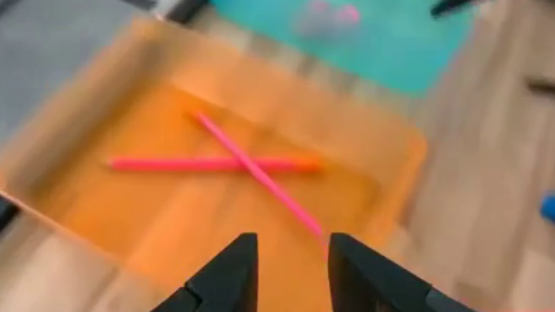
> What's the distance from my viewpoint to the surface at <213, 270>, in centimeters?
8.0 cm from the camera.
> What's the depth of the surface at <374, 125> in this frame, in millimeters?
Maybe 345 mm.
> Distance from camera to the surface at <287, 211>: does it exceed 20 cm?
yes
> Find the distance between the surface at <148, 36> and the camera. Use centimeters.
Roughly 36.0 cm.
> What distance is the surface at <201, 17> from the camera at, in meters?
Maybe 0.445 m.
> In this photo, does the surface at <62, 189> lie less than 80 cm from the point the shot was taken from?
yes
